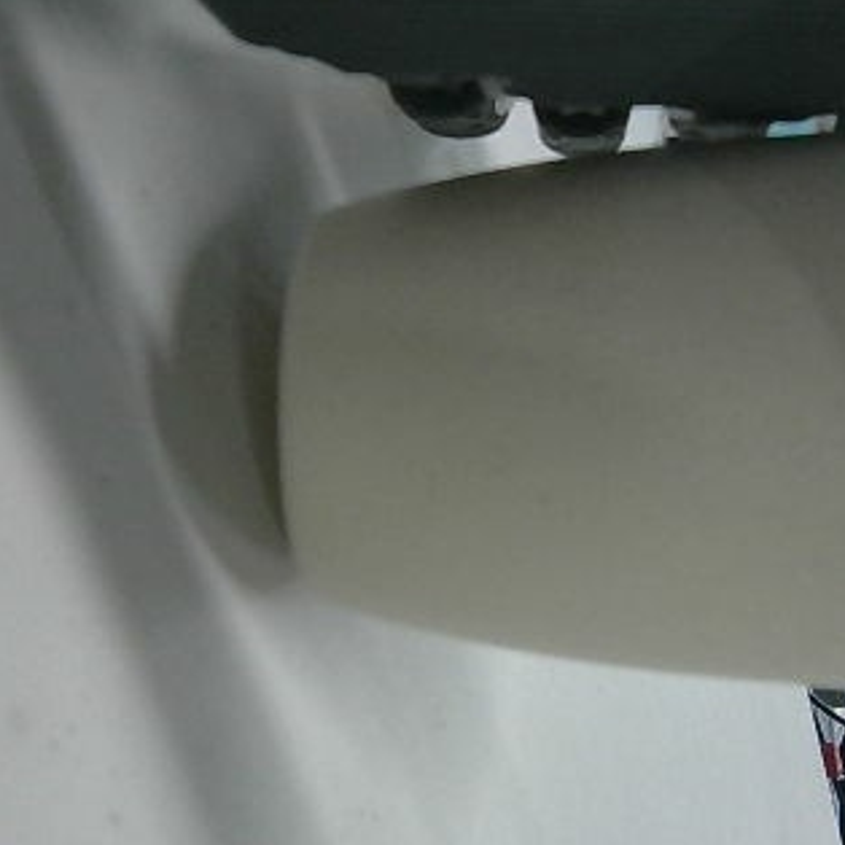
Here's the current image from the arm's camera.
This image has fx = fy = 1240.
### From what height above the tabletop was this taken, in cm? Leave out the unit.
8.4

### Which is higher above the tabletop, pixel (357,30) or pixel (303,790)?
pixel (357,30)

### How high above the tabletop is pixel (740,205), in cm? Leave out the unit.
7.2

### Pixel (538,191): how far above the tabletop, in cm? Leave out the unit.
5.0

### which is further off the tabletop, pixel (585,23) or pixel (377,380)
pixel (585,23)

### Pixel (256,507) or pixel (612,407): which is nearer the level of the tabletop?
pixel (256,507)

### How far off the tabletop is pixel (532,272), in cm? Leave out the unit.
5.0

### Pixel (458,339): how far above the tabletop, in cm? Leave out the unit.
4.1

